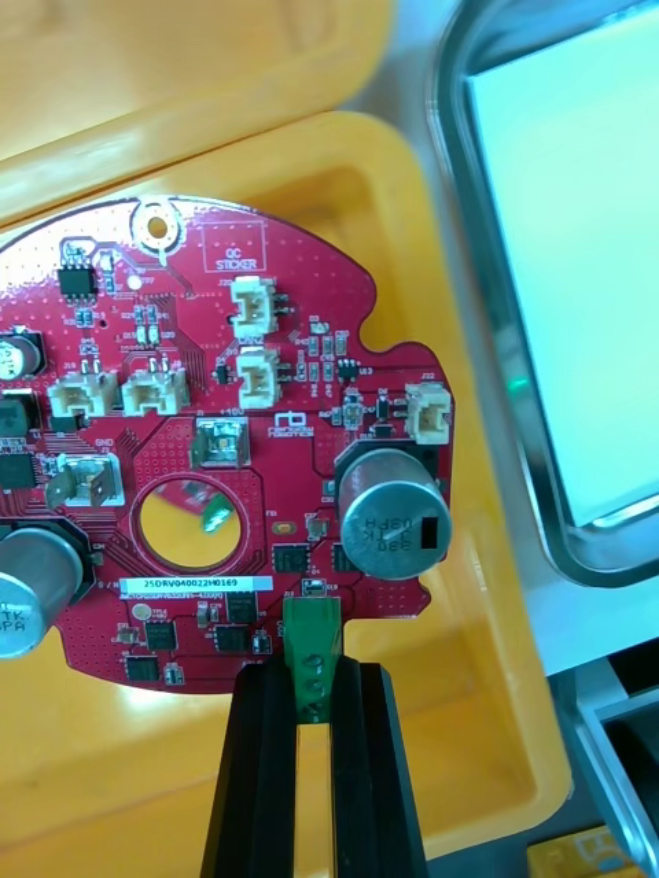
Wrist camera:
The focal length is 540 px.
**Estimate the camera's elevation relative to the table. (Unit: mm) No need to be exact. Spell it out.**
two hundred thirty-six millimetres

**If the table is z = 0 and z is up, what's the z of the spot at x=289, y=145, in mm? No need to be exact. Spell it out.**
sixty-six millimetres

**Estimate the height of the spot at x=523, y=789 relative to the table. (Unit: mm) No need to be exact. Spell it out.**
fifty-eight millimetres

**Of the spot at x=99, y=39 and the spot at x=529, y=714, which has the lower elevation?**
the spot at x=99, y=39

